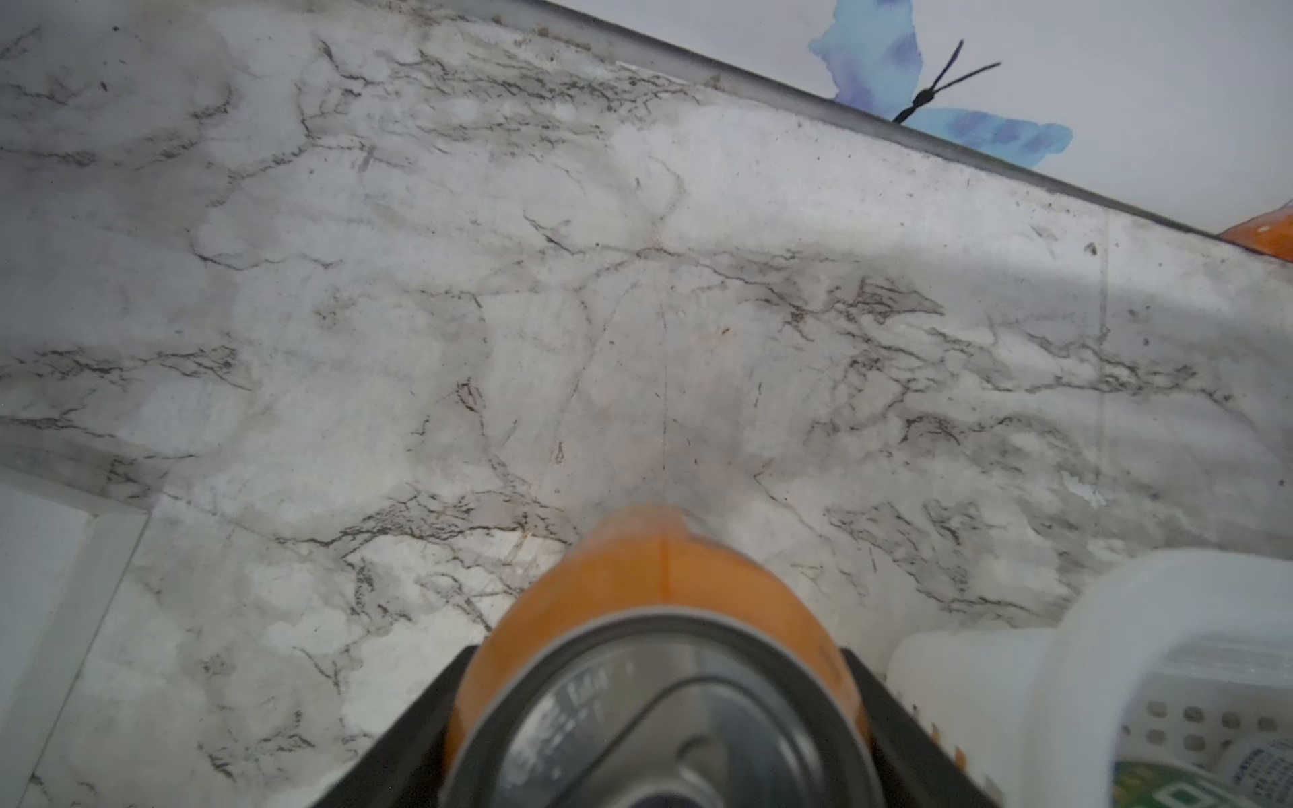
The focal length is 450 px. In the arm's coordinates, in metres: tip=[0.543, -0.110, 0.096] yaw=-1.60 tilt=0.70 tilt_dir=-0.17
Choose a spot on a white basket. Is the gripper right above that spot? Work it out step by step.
White basket: pixel (1147, 635)
Going straight down, the gripper lands at: (653, 668)
Error right in the image ≈ 0.080 m
Error up in the image ≈ 0.010 m
Image right, in the arm's axes = (cos(yaw), sin(yaw)) = (cos(-1.60), sin(-1.60)) = (-0.029, -1.000)
Image up, in the arm's axes = (-sin(yaw), cos(yaw)) = (1.000, -0.029)
Move = error right · image right + error up · image up = 0.080 · (-0.029, -1.000) + 0.010 · (1.000, -0.029) = (0.008, -0.080) m
Target = tip + move = (0.543, -0.110) + (0.008, -0.080) = (0.551, -0.190) m
Distance to move = √(0.008² + (-0.080)²) = 0.080 m
Lined up (within 0.02 m)? 0.080 ≥ 0.02, so no
